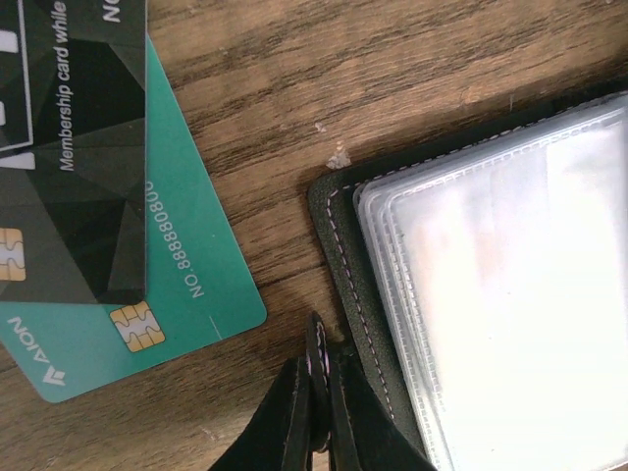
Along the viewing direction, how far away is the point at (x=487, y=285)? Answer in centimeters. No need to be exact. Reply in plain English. The depth is 9 cm.
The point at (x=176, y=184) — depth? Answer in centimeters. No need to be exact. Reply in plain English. Roughly 8 cm.
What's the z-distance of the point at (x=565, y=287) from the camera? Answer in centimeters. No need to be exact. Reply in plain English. The depth is 10 cm.
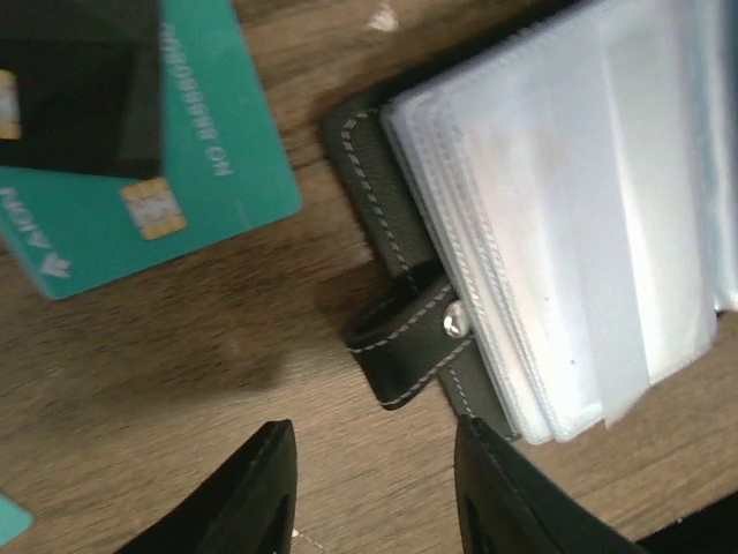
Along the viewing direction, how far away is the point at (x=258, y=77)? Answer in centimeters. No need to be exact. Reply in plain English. The depth is 8 cm.
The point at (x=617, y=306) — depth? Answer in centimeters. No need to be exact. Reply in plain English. Roughly 11 cm.
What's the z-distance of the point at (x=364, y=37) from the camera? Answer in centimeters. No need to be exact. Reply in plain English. The depth is 9 cm.
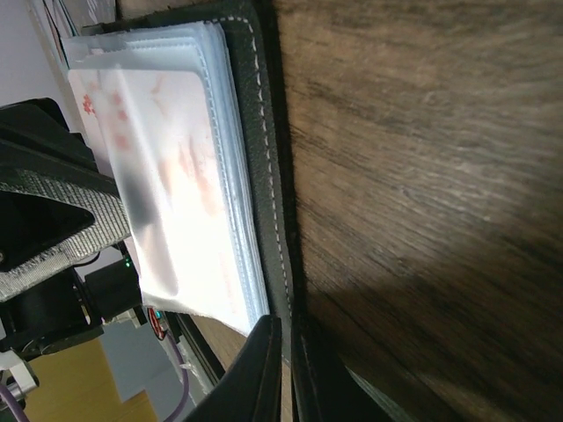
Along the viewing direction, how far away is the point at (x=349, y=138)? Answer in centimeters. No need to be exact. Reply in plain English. The depth is 5 cm.
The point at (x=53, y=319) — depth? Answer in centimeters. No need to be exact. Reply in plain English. Roughly 36 cm.
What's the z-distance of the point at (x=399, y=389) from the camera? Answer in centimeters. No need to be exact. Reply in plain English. The depth is 7 cm.
